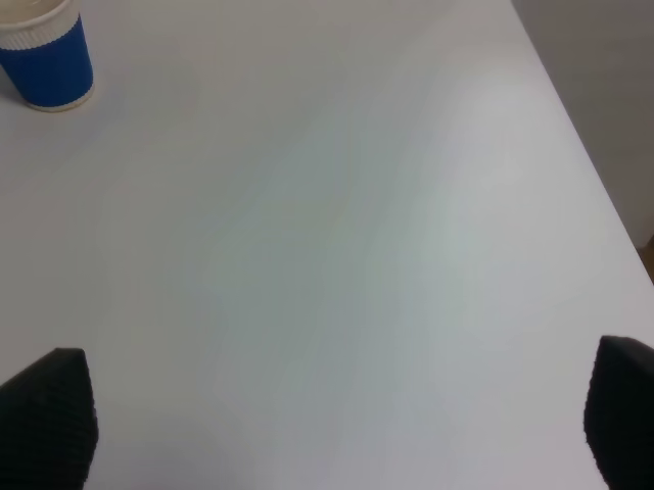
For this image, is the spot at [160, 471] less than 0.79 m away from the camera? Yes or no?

Yes.

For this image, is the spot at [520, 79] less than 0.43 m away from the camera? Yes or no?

No.

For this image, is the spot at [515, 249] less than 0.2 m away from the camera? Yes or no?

No.

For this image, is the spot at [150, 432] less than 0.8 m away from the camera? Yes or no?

Yes.

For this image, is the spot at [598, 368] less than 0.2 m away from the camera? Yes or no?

Yes.

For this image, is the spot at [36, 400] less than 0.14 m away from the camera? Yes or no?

Yes.

